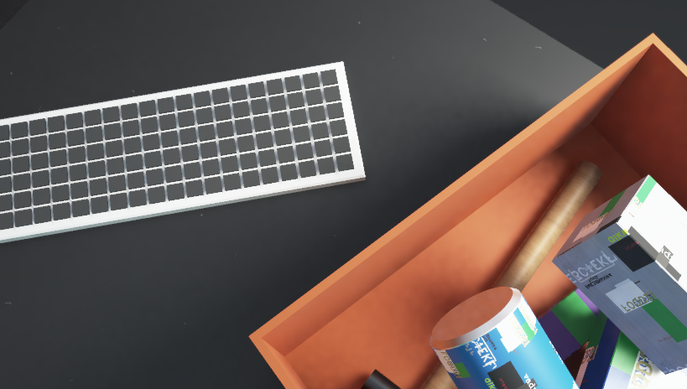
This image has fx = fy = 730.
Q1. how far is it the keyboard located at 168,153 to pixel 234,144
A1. 0.067 m

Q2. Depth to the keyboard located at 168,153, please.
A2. 0.733 m

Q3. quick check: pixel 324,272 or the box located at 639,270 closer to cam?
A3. the box located at 639,270

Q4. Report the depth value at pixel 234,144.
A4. 0.734 m

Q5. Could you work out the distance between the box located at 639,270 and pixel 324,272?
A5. 0.299 m

